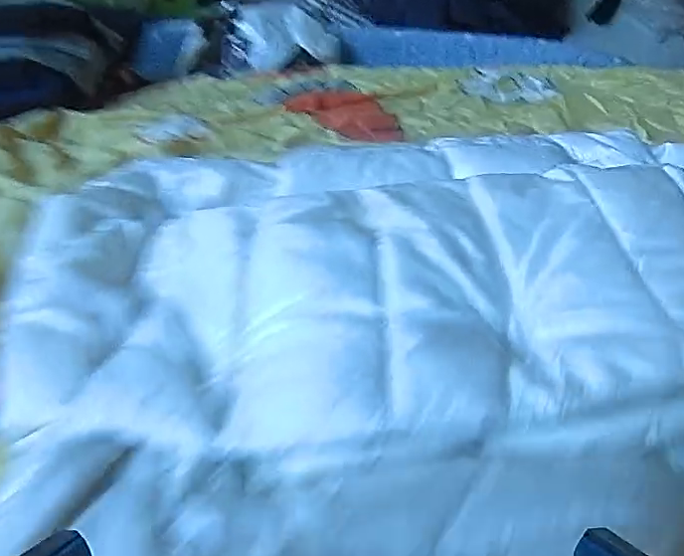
The spot at <446, 179>: less than 0.9 m from camera? Yes or no?
yes
what is distance between the spot at <154, 82> and the spot at <414, 514>
Answer in m.
0.750 m
Judging from the image, how far is the spot at <566, 169> from the spot at <256, 295> (m)?
0.170 m
Tell me the distance from the camera to the spot at <533, 50>. Answer in m.
0.825 m
Tell me how far into the scene the spot at <154, 82> sits, measured from the camera. Answer in m.
0.853 m
From this vantage point, how far off is the spot at <60, 451> (m)?
0.230 m
For my depth test, please say which of the spot at <414, 514> and the spot at <566, 169> is the farther object.
the spot at <566, 169>
Where along the depth axis is the spot at <256, 295>, counting from the camera (m)?
0.284 m
